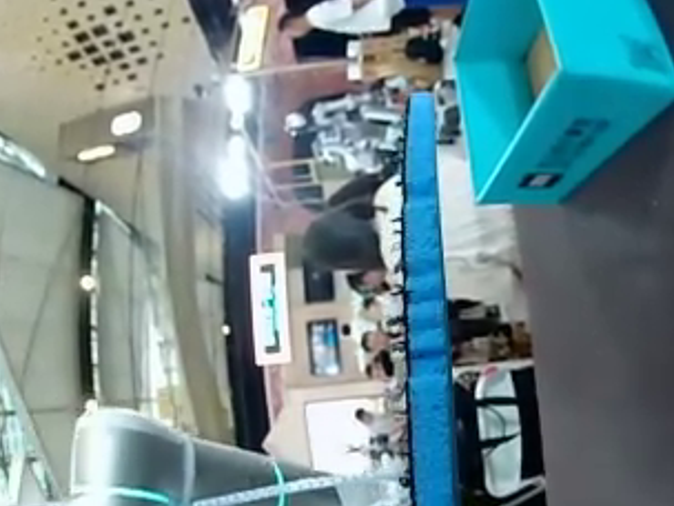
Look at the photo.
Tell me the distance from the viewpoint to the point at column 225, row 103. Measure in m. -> 6.331 meters
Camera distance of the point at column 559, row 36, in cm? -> 36.6 centimeters
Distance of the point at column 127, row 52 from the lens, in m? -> 5.795 meters
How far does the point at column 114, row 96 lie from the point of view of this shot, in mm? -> 6065 millimeters
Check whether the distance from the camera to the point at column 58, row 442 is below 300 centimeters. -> No
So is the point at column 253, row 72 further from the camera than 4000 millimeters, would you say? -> Yes
